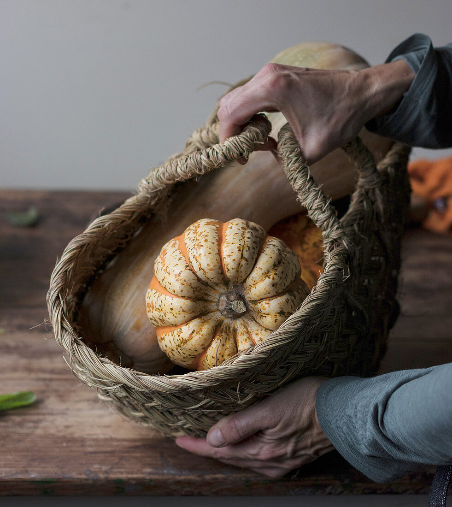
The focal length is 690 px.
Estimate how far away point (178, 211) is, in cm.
73.5
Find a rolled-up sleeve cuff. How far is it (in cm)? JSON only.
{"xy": [412, 97], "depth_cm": 68.5}
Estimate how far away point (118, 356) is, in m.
0.68
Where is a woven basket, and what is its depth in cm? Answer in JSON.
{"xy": [303, 335], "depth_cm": 57.6}
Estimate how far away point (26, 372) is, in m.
0.78
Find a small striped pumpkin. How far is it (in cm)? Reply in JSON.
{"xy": [222, 291], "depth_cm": 61.0}
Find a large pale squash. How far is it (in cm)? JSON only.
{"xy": [218, 203], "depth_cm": 73.6}
